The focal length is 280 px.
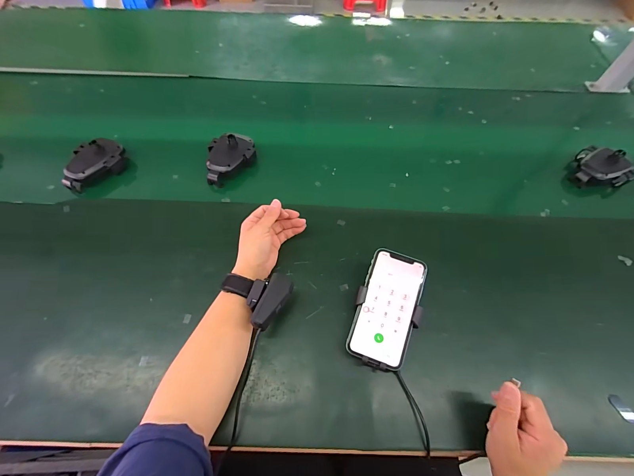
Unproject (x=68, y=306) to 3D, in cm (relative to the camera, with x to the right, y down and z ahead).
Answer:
(-35.6, 9.8, 40.4)

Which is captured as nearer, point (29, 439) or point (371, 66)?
point (29, 439)

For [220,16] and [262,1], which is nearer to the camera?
[220,16]

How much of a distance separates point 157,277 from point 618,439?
2.078 ft

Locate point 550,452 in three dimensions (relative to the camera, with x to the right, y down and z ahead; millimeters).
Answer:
(227, 208, 275)

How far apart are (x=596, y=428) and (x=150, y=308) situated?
593 mm

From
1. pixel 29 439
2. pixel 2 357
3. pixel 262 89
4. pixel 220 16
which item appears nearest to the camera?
pixel 29 439

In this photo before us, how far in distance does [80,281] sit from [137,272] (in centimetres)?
8.1

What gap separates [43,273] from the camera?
1.370ft

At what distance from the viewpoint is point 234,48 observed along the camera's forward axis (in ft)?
2.48

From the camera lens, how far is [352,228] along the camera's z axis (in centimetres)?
48.2

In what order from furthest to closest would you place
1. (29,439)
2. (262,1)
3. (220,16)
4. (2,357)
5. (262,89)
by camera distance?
(262,1), (220,16), (262,89), (2,357), (29,439)

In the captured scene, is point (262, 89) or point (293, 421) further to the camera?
point (262, 89)

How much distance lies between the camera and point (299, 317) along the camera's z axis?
0.41 meters

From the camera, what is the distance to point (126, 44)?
3.128 feet

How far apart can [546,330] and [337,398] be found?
12.26 inches

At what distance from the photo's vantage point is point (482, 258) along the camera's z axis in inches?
17.66

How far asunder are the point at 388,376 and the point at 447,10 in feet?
8.48

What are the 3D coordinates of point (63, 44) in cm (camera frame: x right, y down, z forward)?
(-79.7, -60.8, 88.7)

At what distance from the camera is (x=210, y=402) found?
31.5 centimetres

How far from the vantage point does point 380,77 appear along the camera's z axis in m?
0.72

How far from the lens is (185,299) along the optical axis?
0.42m

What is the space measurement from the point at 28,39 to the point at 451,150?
1223 millimetres
